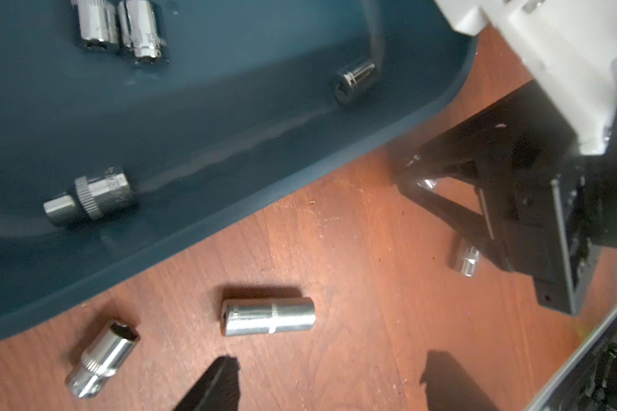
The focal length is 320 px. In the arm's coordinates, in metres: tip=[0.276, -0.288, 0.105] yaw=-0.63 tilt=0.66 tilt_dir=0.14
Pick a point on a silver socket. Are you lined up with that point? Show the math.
Silver socket: pixel (248, 316)
Spot straight below the gripper: (256, 273)
Gap right in the picture ~ -0.007 m
Gap up in the picture ~ -0.015 m
Picture right, in the arm's axes = (cos(yaw), sin(yaw)) = (cos(-0.63), sin(-0.63)) = (0.808, -0.589)
Picture up, in the arm's axes = (-sin(yaw), cos(yaw)) = (0.589, 0.808)
Move = gap right * picture right + gap up * picture up = -0.007 * (0.808, -0.589) + (-0.015) * (0.589, 0.808) = (-0.014, -0.008) m
Goal = tip + move = (0.276, -0.288) + (-0.014, -0.008) = (0.262, -0.296) m
Distance to move = sqrt((-0.014)**2 + (-0.008)**2) = 0.016 m
Lined up (within 0.02 m)? 0.016 < 0.02, so yes
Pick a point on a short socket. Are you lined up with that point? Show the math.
Short socket: pixel (138, 12)
Spot straight below the gripper: (256, 273)
Gap right in the picture ~ -0.053 m
Gap up in the picture ~ 0.114 m
Picture right, in the arm's axes = (cos(yaw), sin(yaw)) = (cos(-0.63), sin(-0.63)) = (0.808, -0.589)
Picture up, in the arm's axes = (-sin(yaw), cos(yaw)) = (0.589, 0.808)
Move = gap right * picture right + gap up * picture up = -0.053 * (0.808, -0.589) + 0.114 * (0.589, 0.808) = (0.024, 0.123) m
Goal = tip + move = (0.276, -0.288) + (0.024, 0.123) = (0.300, -0.165) m
Distance to move = sqrt(0.024**2 + 0.123**2) = 0.125 m
Lined up (within 0.02 m)? 0.125 >= 0.02, so no
